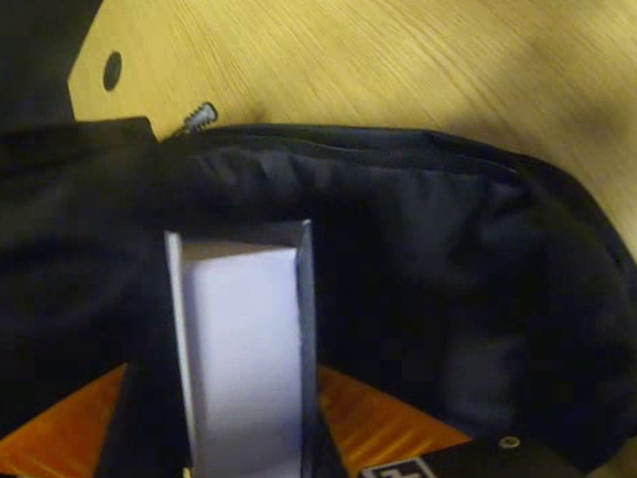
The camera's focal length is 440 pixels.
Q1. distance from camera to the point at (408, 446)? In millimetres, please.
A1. ~93 millimetres

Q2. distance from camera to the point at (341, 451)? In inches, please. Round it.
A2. ~4 inches

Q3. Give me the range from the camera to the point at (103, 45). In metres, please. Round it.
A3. ~0.46 metres

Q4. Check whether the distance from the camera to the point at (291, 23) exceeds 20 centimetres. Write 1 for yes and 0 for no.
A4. 1

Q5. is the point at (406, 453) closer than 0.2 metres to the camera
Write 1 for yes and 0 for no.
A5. 1

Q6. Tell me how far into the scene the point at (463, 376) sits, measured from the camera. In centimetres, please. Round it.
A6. ~18 centimetres

